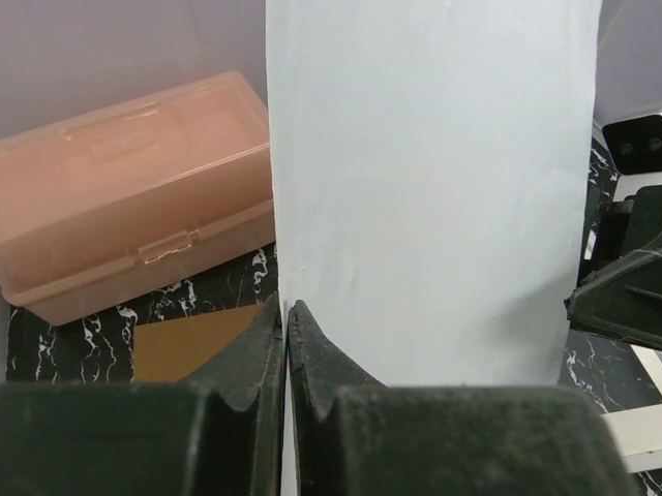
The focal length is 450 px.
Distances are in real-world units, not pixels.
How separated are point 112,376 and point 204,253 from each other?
215 mm

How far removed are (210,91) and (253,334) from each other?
0.61m

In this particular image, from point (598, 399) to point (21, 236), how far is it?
2.465ft

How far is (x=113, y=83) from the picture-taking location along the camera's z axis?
0.64 metres

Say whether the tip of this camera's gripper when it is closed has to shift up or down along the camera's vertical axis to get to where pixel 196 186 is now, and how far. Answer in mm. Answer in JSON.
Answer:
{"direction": "up", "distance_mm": 98}

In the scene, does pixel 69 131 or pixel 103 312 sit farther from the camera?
pixel 103 312

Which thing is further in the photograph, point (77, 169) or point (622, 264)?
point (77, 169)

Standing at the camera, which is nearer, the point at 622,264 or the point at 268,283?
the point at 622,264

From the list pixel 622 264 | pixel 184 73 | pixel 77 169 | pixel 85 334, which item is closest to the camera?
pixel 622 264

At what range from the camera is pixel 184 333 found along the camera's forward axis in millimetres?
640

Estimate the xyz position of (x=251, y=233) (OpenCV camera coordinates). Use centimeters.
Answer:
(-12.2, -2.3, 67.9)

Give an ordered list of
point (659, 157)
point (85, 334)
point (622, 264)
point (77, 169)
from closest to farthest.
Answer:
point (622, 264), point (659, 157), point (77, 169), point (85, 334)

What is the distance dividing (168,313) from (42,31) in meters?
0.42

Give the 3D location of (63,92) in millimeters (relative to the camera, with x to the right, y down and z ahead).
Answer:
(-392, -229, 622)

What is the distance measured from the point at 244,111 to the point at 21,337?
0.47m

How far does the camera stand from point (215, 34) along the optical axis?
652 mm

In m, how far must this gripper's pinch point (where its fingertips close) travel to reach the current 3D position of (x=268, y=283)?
0.56

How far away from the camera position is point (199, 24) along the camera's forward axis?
630 millimetres

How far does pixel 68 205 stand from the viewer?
1.663 ft

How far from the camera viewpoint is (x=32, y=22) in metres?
0.54

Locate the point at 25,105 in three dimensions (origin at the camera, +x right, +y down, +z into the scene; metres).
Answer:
(-0.447, -0.209, 0.615)

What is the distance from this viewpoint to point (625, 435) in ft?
1.90

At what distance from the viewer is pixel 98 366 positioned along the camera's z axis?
60.4 cm

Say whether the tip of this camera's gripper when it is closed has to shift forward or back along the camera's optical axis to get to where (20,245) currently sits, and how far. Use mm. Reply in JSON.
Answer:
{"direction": "forward", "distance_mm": 338}

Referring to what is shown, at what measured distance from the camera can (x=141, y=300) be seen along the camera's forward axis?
668mm

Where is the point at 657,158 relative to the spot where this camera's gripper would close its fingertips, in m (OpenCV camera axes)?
(0.226, -0.077, 0.158)

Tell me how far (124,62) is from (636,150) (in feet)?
2.06
